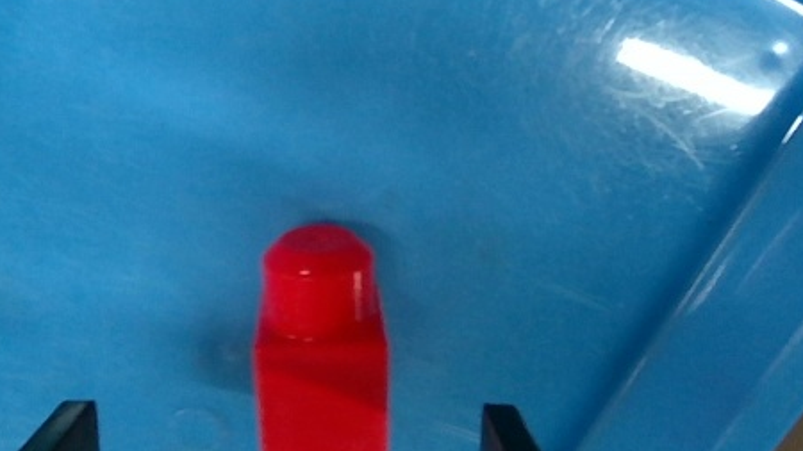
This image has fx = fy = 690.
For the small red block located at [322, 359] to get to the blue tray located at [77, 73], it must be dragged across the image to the left.
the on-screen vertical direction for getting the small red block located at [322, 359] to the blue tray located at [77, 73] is up
